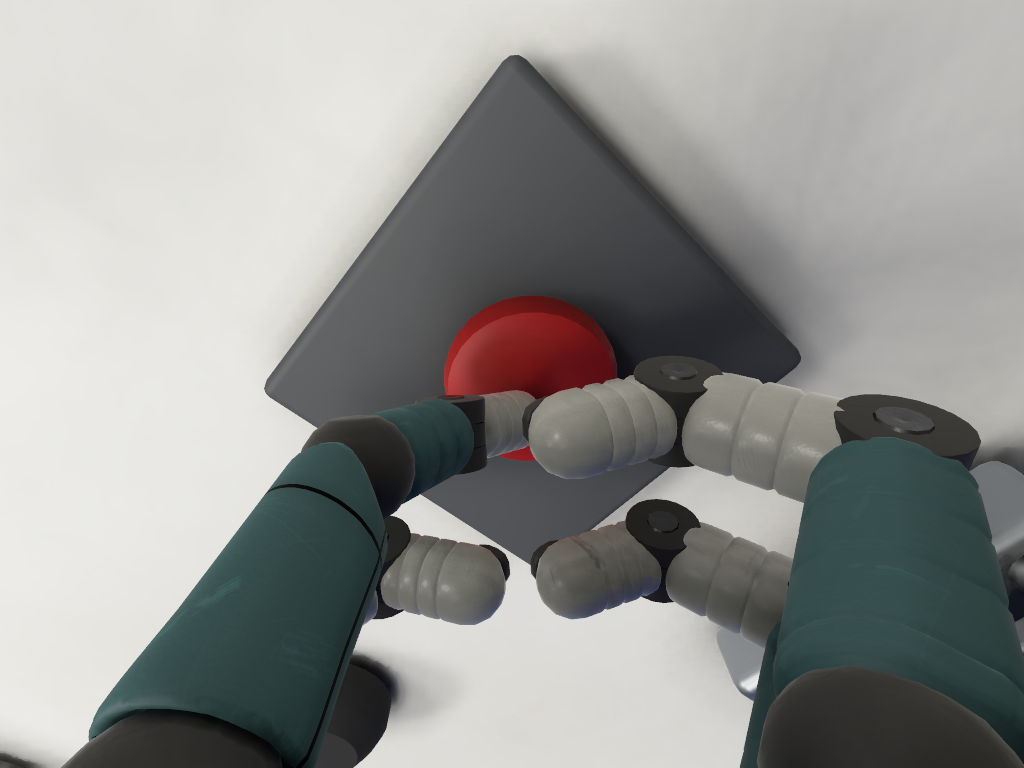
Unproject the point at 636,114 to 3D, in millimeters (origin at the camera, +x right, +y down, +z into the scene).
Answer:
(34, -73, 135)

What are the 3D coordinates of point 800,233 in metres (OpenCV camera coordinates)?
(0.087, -0.045, 0.150)

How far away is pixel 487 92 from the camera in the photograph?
11.7cm

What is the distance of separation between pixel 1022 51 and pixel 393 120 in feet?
0.544

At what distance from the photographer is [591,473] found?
8.7cm

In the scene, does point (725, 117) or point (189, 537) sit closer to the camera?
point (725, 117)

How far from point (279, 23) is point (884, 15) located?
15.2 centimetres

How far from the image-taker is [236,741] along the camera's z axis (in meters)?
0.042

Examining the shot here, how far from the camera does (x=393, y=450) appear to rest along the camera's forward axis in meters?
0.080

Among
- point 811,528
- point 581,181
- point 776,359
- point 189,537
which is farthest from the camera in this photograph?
point 189,537

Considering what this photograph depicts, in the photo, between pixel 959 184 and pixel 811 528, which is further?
pixel 959 184

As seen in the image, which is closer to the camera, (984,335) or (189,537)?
(984,335)

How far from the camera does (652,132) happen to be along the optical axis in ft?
0.449

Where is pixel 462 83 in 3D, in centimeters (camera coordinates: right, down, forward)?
(-1.3, -7.9, 13.1)

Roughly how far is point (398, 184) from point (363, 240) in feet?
0.065

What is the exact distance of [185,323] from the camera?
0.528ft

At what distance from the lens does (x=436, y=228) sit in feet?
0.428

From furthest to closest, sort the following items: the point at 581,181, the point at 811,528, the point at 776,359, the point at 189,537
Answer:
the point at 189,537 > the point at 776,359 > the point at 581,181 > the point at 811,528

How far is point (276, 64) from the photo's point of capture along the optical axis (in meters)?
0.129

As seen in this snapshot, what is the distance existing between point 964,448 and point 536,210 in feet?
0.323

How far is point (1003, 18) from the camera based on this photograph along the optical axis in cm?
12.6

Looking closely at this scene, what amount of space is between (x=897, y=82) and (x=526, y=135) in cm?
10.2

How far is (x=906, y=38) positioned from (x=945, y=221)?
0.175 feet
